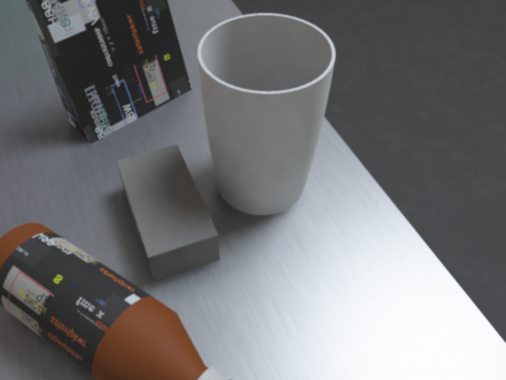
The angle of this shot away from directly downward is 41°.
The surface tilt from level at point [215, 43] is 90°.
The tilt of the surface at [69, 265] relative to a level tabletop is 18°.
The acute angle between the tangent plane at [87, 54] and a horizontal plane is 74°.
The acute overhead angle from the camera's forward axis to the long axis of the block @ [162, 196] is 24°.
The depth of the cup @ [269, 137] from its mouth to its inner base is 0.122 m.
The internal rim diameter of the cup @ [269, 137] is 0.087 m.
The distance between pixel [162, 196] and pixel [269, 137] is 0.099 m.
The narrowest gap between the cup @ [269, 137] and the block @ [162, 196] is 0.020 m.
